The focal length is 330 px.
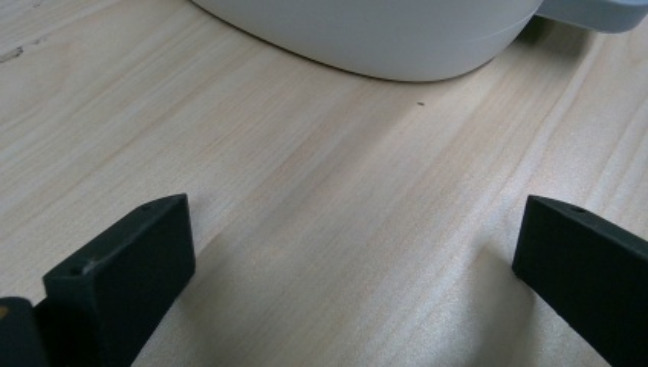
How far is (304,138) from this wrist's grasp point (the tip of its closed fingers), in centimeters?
3.0

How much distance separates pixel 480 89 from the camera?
0.130 meters

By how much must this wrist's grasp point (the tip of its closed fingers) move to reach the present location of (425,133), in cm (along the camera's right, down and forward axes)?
(2.7, -2.6, 0.7)

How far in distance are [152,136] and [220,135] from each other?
0.082 feet

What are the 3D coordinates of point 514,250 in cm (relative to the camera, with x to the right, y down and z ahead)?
(5.9, 2.0, 10.2)

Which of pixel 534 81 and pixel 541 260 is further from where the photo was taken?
pixel 534 81

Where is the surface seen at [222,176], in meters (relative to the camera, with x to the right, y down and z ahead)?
(-0.035, -0.002, 0.113)

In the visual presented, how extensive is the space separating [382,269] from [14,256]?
4.42 inches

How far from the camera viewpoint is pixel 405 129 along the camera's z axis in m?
0.121

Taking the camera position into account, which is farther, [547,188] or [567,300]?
[547,188]

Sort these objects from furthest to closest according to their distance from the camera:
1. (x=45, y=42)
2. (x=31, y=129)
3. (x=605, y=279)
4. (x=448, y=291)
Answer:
(x=45, y=42), (x=31, y=129), (x=448, y=291), (x=605, y=279)

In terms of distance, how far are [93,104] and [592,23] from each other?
184mm

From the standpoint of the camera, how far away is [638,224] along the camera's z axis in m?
0.106

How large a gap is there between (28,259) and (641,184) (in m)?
0.199

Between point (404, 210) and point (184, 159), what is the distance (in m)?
0.077

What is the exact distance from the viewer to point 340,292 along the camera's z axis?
9.6 centimetres

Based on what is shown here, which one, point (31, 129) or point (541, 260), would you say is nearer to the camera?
point (541, 260)

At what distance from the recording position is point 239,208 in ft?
0.353

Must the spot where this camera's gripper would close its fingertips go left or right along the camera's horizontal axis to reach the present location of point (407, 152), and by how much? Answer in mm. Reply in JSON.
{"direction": "right", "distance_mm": 20}

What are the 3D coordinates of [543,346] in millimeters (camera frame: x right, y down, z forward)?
(60, 44, 90)

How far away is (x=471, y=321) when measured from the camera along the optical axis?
0.304 ft

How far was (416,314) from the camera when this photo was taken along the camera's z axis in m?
0.093

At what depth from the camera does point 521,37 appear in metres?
0.143

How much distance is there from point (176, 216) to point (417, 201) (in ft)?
0.238

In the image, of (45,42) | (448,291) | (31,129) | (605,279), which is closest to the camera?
(605,279)

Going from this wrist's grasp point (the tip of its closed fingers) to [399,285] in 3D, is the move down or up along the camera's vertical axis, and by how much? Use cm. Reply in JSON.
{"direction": "down", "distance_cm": 2.2}

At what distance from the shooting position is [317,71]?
134 mm
